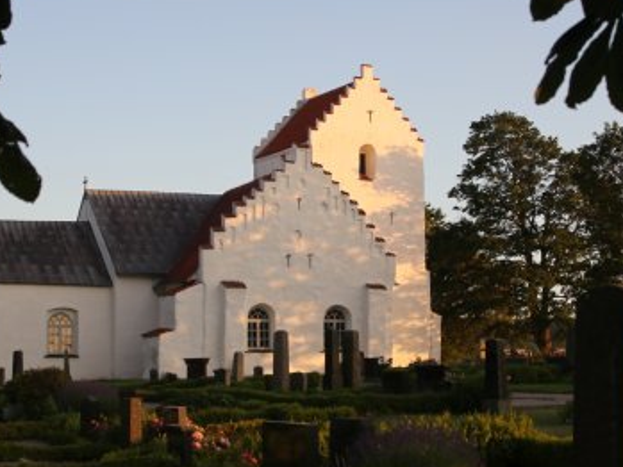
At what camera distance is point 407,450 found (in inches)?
462

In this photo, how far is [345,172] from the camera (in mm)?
43841

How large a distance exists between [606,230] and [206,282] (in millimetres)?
17530

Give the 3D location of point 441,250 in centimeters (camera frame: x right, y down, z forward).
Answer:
(529, 70, 4636)

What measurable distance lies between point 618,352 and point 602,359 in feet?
0.44

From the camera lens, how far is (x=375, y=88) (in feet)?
146

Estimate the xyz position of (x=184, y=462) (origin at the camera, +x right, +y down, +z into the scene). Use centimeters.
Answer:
(-156, 281, 1389)

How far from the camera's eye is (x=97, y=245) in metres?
40.8

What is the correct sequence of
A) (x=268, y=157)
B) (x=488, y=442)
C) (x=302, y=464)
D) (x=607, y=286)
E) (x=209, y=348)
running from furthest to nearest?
(x=268, y=157) → (x=209, y=348) → (x=488, y=442) → (x=302, y=464) → (x=607, y=286)

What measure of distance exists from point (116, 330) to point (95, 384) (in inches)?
514

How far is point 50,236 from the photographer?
133 feet

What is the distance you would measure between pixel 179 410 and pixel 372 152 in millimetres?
28705

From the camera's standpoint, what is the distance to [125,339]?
39.1 meters

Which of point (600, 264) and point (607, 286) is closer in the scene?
point (607, 286)

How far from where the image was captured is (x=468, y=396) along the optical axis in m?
20.9

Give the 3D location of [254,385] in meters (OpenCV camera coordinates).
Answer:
(-1.36, 3.62, 26.87)

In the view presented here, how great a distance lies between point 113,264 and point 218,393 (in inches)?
680

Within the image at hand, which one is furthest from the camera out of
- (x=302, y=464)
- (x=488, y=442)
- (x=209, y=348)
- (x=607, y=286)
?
(x=209, y=348)

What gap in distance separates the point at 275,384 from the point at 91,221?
1715 cm

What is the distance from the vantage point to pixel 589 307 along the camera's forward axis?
7295 mm

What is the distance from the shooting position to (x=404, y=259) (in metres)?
43.8

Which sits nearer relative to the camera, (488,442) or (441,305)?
(488,442)
